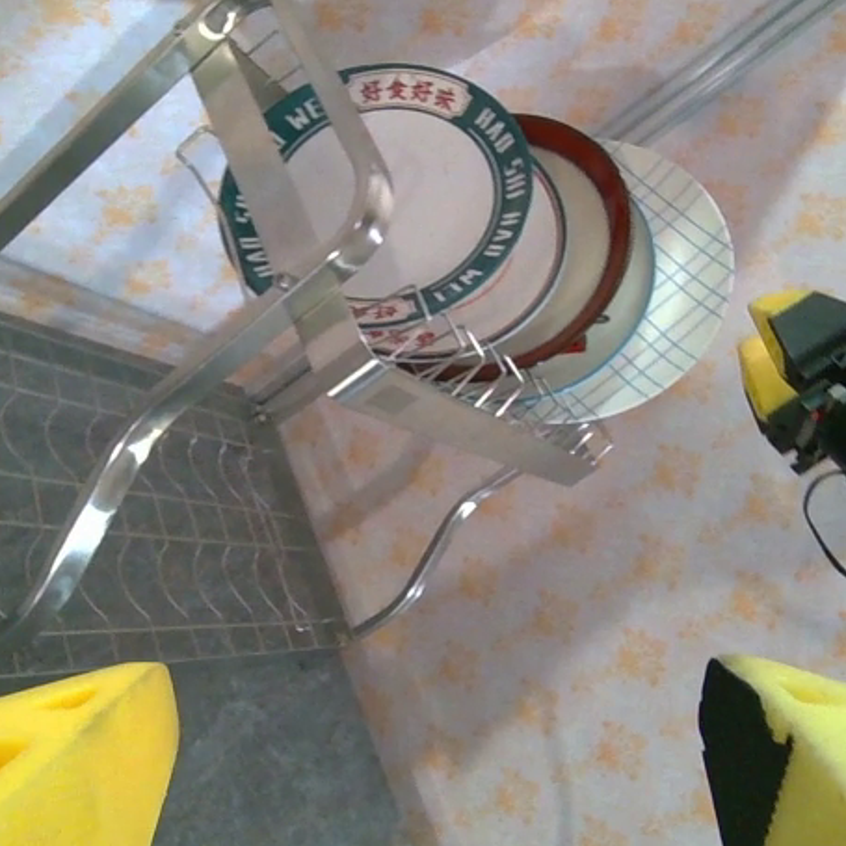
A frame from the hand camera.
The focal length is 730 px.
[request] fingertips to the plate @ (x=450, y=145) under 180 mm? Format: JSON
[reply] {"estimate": false}
